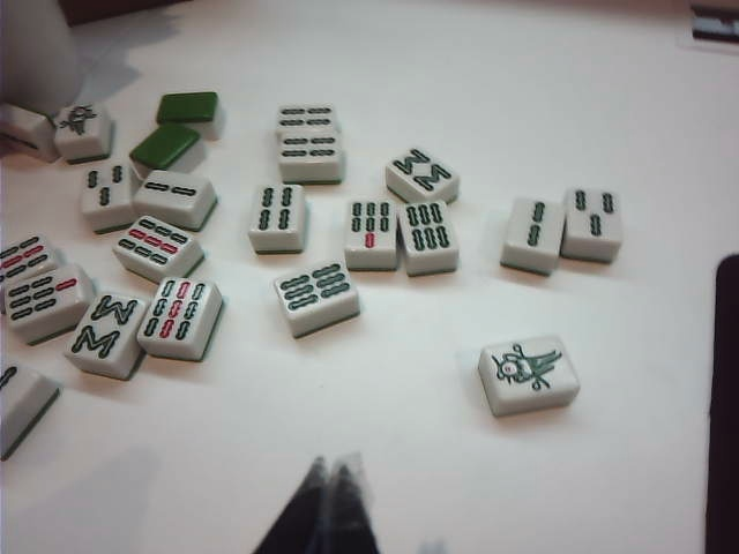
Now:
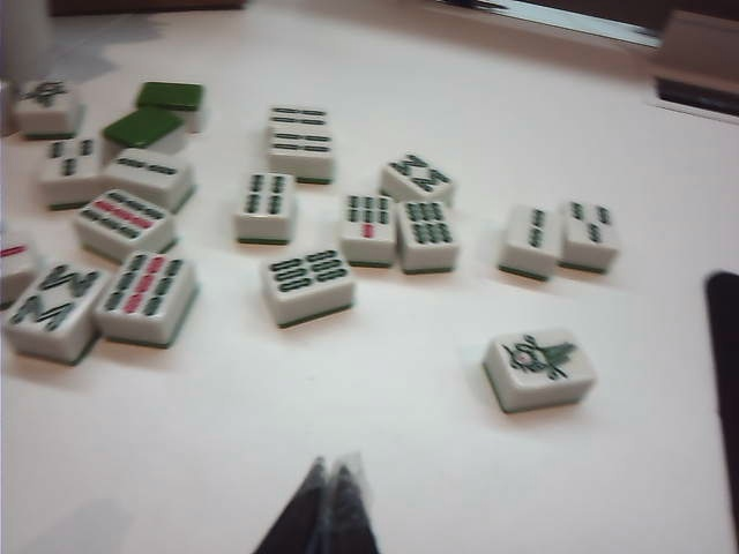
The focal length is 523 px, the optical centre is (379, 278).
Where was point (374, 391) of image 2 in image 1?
[377, 396]
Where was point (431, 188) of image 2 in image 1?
[432, 187]
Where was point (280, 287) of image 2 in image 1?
[289, 306]
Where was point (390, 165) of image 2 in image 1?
[394, 164]
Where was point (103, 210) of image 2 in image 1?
[136, 238]
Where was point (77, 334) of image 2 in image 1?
[126, 356]
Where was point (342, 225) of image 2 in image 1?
[346, 234]
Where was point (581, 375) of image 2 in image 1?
[563, 385]
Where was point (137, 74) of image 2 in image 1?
[158, 81]
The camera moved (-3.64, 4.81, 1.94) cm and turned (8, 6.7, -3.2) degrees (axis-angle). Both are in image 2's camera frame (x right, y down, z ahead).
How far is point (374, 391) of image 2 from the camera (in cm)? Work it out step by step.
Match in image 1: (377, 396)
Lens distortion: small
With the camera's turn undone = (377, 396) rotated by (-8, -6.7, 3.2) degrees = (305, 475)
Disparity in y = 475 - 391 = 84 px
Pixels from centre = 475 - 278 = 197 px
Depth = (focal length × move down - pixels from centre × move ahead) / disparity = (523 × 4.81 - 197 × 1.94) / 84 = (2515.63 - 382.18) / 84 = 2133.45 / 84 = 25.4 cm
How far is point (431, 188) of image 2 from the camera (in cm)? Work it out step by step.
Match in image 1: (432, 187)
Lens distortion: small
With the camera's turn undone = (432, 187) rotated by (-8, -6.7, 3.2) degrees = (373, 263)
Disparity in y = 263 - 188 = 75 px
Pixels from centre = 263 - 278 = -15 px
Depth = (focal length × move down - pixels from centre × move ahead) / disparity = (523 × 4.81 - (-15) × 1.94) / 75 = (2515.63 - (-29.1)) / 75 = 2544.73 / 75 = 33.9 cm
